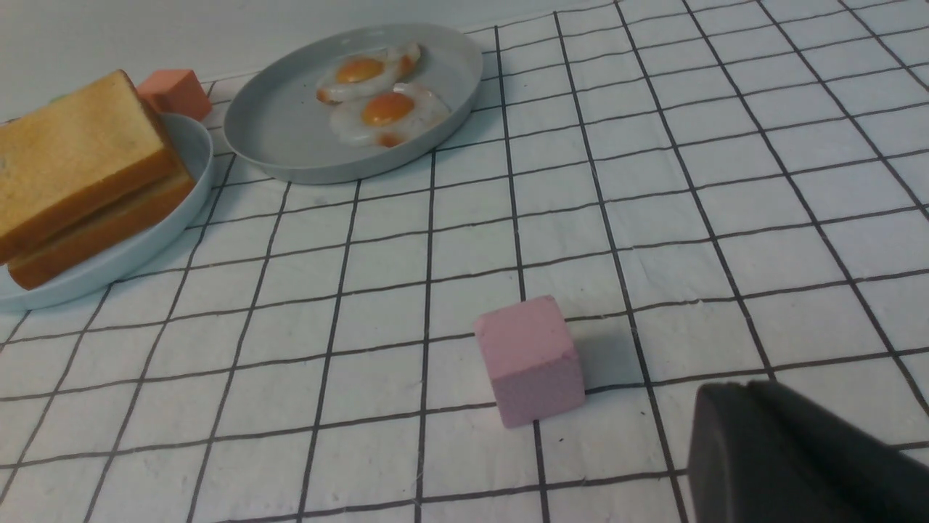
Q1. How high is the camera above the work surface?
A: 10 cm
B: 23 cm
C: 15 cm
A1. B: 23 cm

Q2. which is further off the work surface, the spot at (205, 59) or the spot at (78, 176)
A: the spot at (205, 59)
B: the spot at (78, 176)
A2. B: the spot at (78, 176)

